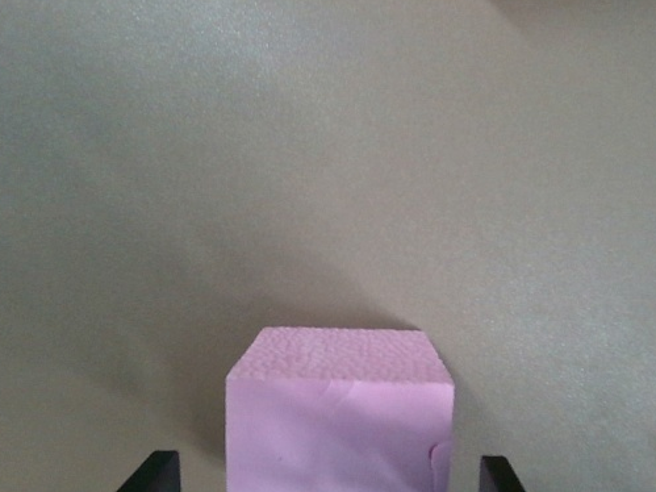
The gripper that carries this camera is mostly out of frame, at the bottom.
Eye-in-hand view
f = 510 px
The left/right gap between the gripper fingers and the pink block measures 0.3 cm to the right.
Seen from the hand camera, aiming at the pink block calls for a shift up.
